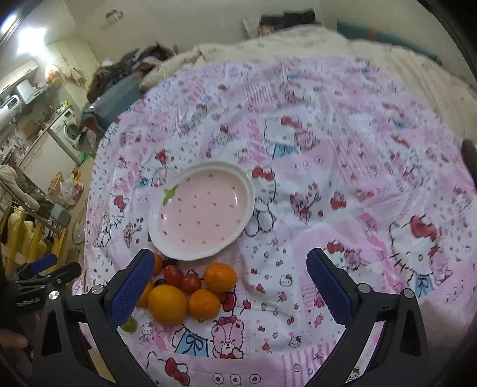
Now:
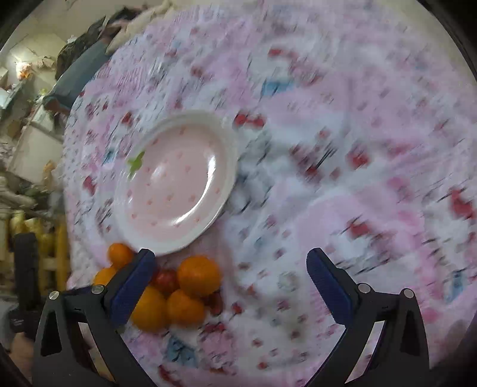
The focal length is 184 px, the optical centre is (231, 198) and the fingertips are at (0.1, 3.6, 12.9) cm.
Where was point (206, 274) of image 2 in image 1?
[227, 275]
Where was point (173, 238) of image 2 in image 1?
[201, 251]
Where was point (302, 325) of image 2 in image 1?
[296, 312]
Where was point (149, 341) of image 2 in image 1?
[162, 336]
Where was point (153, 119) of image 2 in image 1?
[187, 161]
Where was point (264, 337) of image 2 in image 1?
[267, 324]
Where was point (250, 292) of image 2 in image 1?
[258, 289]
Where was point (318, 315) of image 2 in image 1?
[309, 305]
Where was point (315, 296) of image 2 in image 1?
[307, 290]
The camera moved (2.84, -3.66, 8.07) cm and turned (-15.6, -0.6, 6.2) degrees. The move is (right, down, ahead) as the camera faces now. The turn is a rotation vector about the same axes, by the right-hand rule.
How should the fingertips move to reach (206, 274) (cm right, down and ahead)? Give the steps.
Same point in image 1: (227, 275)
Lens distortion: small
Corrected for the turn = (227, 275) rotated by (15.6, 0.6, -6.2) degrees = (234, 221)
Disparity in y = 221 - 274 = -53 px
Pixels from centre = 221 - 198 = 23 px
Depth = (focal length · move down - pixels from centre · move ahead) / disparity = (184 · (-3.66) - 23 · 8.07) / (-53) = (-673.44 - 185.61) / (-53) = -859.05 / (-53) = 16.2 cm
Right of the camera ≈ -2.3 cm
Down from the camera ≈ 7.2 cm
From the fingertips = (right, down, depth) - fingertips = (-2.3, 7.2, 16.2) - (0.1, 3.6, 12.9) = (-2.4, 3.6, 3.3) cm
If I closed now, would that point be between the fingertips? no
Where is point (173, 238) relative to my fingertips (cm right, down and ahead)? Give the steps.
Same point in image 1: (201, 251)
Lens distortion: small
Corrected for the turn = (201, 251) rotated by (15.6, 0.6, -6.2) degrees = (207, 202)
Disparity in y = 202 - 238 = -36 px
Pixels from centre = 202 - 198 = 4 px
Depth = (focal length · move down - pixels from centre · move ahead) / disparity = (184 · (-3.66) - 4 · 8.07) / (-36) = (-673.44 - 32.28) / (-36) = -705.72 / (-36) = 19.6 cm
Right of the camera ≈ -6.4 cm
Down from the camera ≈ 4.5 cm
From the fingertips = (right, down, depth) - fingertips = (-6.4, 4.5, 19.6) - (0.1, 3.6, 12.9) = (-6.5, 0.9, 6.7) cm
If I closed now, would that point be between the fingertips? no
